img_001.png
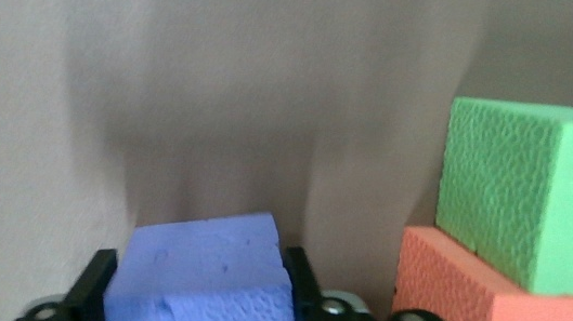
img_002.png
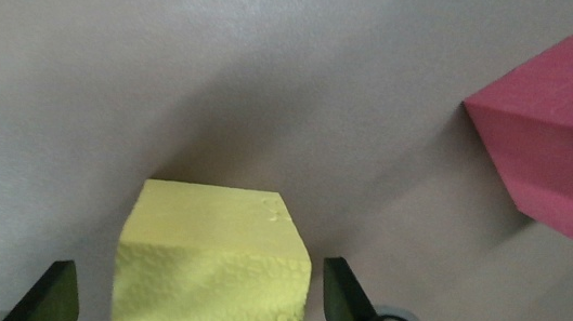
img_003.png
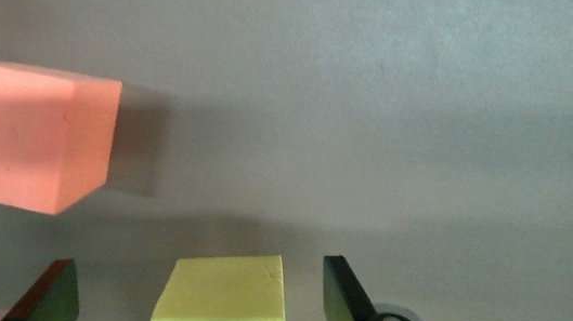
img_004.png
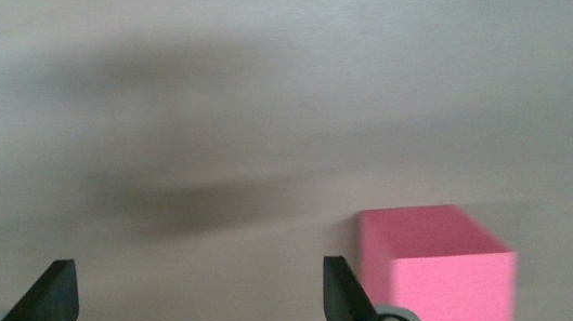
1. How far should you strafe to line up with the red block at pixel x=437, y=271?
right 4.6 inches
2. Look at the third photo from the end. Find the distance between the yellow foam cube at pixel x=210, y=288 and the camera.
about 4.8 inches
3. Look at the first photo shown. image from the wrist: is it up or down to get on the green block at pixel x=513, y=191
up
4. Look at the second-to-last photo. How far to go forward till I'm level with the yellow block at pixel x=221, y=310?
about 0.4 inches
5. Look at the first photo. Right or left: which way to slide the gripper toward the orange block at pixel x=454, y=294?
right
